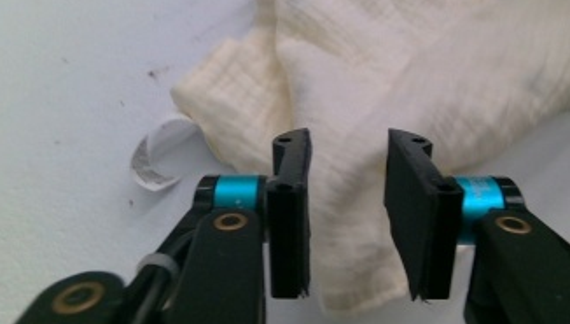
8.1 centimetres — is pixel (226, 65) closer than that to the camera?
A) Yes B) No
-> B
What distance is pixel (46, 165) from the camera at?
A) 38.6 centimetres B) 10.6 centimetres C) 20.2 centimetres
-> C
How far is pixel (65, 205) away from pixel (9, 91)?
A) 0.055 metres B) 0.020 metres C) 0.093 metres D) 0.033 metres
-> C
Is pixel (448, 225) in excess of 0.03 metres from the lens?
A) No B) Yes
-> B
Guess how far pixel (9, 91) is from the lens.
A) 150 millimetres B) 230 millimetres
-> B
